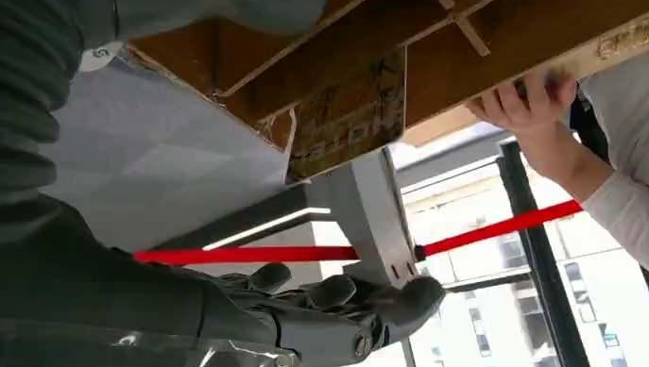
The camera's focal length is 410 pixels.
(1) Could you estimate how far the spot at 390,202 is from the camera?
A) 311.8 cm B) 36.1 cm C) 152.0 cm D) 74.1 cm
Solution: C)
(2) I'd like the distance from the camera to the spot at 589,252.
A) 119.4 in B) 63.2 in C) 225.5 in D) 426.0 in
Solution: A)
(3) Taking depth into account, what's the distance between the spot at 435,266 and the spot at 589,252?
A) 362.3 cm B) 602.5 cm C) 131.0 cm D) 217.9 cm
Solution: C)
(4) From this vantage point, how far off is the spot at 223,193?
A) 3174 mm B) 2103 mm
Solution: A)
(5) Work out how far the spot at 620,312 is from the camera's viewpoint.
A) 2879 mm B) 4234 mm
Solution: A)
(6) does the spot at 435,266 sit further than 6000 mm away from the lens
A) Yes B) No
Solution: B)
